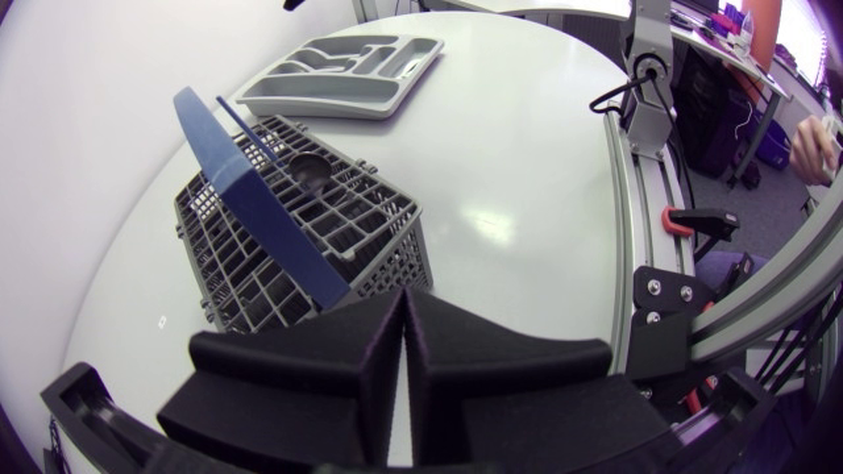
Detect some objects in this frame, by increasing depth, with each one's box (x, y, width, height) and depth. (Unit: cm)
1. blue plastic handle: [174, 87, 176, 222], 8.9 cm
2. gray dishwasher cutlery basket: [174, 88, 258, 245], 19.6 cm
3. gray cutlery tray: [237, 36, 207, 84], 47.3 cm

